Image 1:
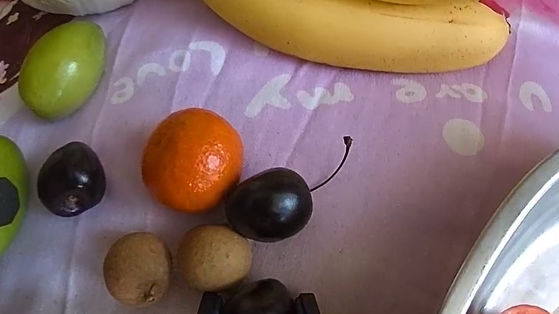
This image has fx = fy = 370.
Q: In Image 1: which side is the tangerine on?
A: left
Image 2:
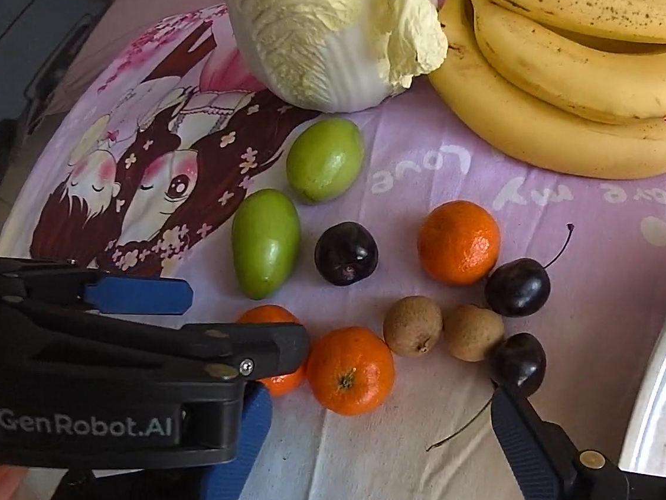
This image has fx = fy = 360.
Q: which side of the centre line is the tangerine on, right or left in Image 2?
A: right
